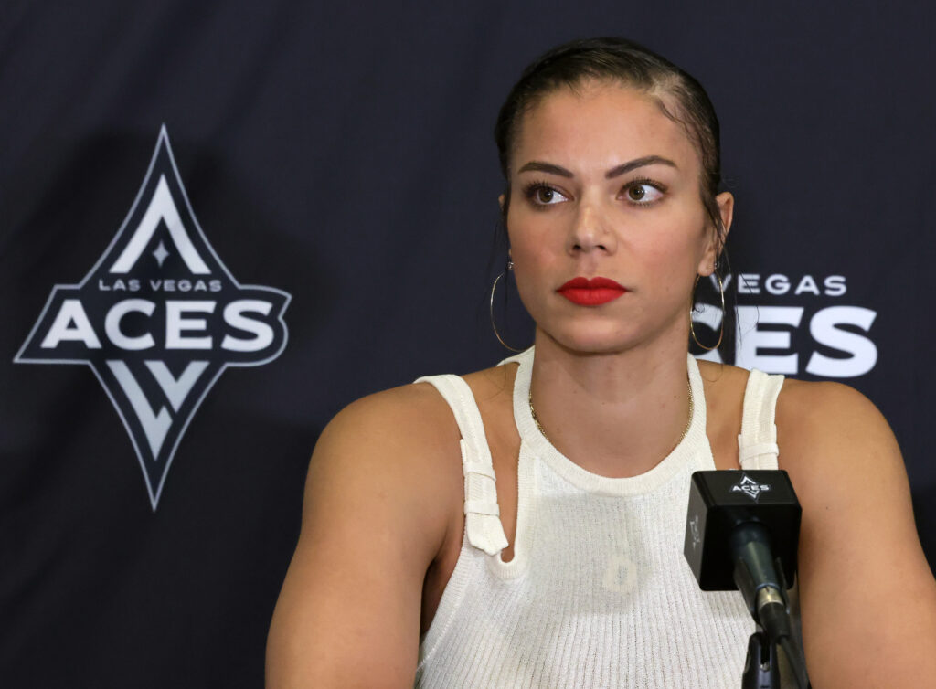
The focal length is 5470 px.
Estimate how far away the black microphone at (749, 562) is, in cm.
331.0
